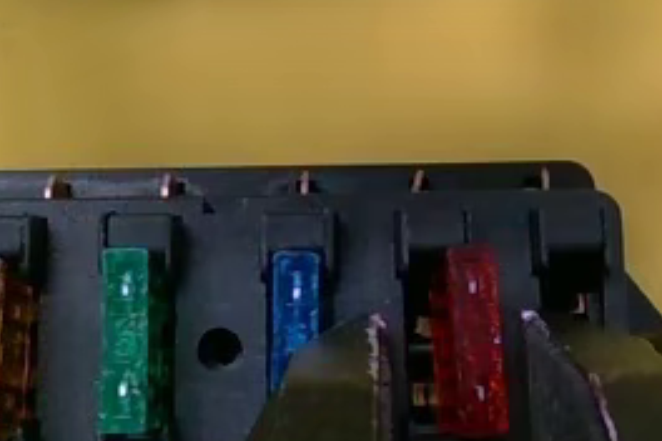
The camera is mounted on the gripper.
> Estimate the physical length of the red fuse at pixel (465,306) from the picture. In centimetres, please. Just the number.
2.1
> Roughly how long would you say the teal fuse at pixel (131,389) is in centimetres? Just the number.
2.0
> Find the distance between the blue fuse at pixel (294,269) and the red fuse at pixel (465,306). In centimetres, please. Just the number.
1.9
